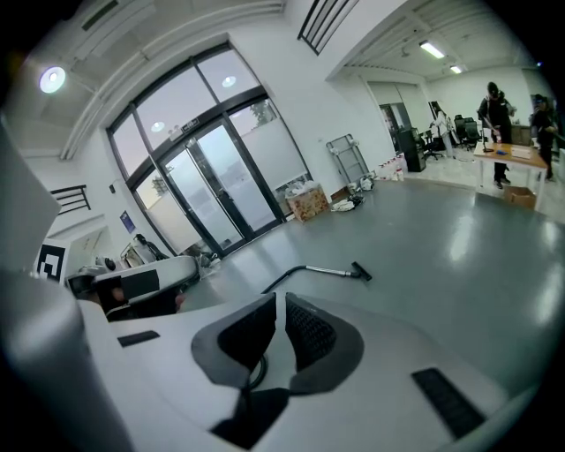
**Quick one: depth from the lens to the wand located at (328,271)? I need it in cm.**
I'd say 115.7cm.

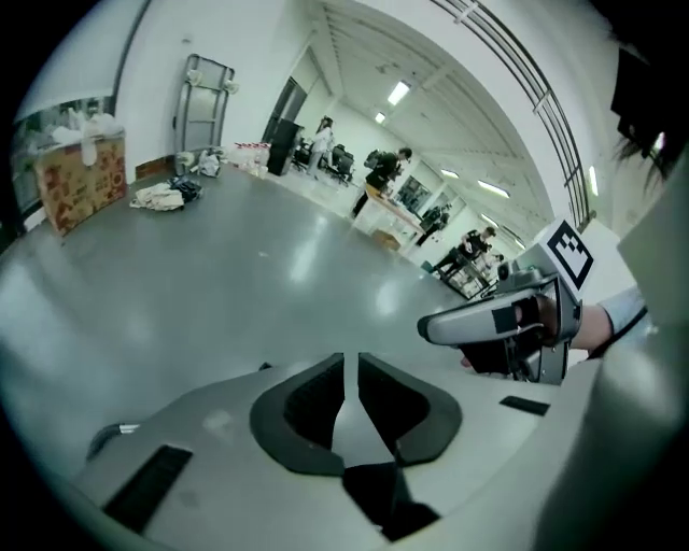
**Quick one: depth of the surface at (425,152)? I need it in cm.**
I'd say 488.1cm.

